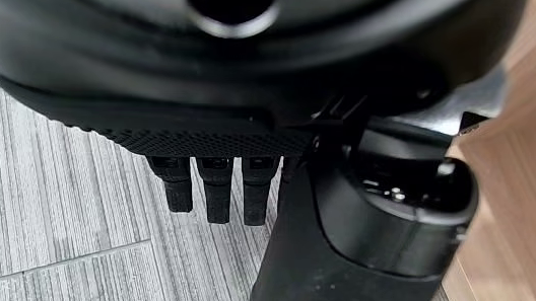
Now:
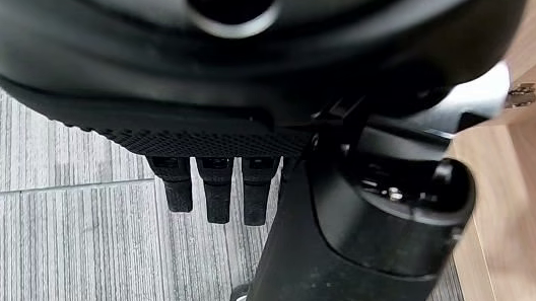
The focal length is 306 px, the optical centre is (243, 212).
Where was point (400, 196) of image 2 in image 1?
on the gripper
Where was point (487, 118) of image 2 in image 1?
on the gripper
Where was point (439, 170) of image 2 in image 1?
on the gripper
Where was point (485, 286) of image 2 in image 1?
[468, 292]
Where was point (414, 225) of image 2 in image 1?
on the gripper
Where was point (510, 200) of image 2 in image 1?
hidden
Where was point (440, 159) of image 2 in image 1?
on the gripper
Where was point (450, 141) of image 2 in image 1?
on the gripper
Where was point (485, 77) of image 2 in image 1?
on the gripper
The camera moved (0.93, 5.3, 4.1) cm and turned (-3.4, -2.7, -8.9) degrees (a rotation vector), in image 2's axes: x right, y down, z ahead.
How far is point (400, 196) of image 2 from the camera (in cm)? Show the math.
In image 1: it moves with the camera, so can't triangulate
Depth ≈ 6.1 cm
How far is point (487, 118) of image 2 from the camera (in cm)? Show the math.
In image 1: it moves with the camera, so can't triangulate
Depth ≈ 6.1 cm
